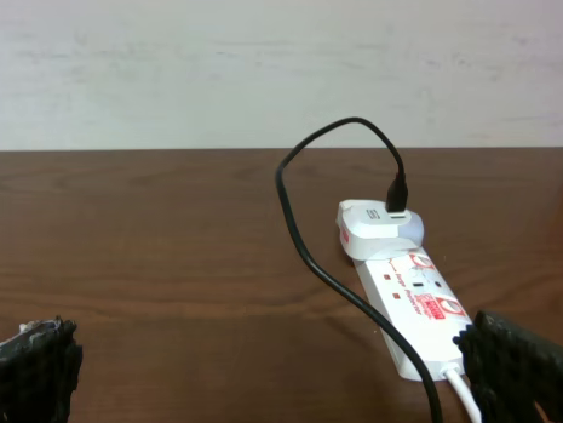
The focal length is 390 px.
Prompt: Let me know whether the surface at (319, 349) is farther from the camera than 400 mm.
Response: no

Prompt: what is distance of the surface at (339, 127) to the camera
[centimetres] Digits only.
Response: 61.8

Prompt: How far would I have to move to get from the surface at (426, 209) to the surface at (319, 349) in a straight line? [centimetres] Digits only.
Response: 25.3

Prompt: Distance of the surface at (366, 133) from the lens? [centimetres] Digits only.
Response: 62.5

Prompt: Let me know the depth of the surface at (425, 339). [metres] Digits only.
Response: 0.275

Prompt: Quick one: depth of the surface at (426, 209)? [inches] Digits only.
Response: 18.7

